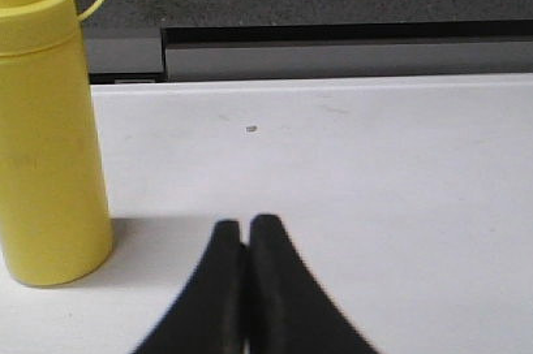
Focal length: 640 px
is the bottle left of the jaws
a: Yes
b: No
a
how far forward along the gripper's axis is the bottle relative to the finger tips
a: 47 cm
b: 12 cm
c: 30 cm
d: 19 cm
d
